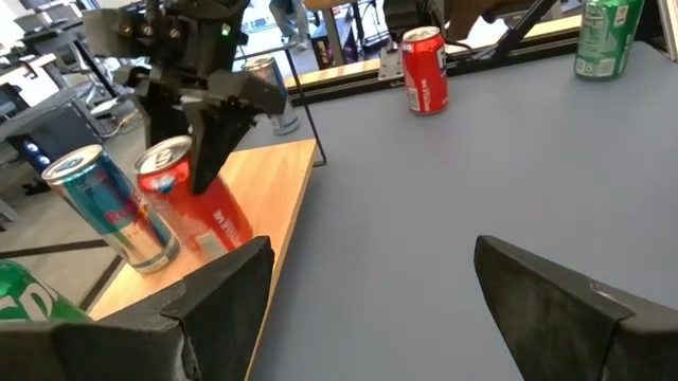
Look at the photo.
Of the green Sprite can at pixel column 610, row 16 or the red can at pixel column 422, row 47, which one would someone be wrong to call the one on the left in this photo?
the green Sprite can
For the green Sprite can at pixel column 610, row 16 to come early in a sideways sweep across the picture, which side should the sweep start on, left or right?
right
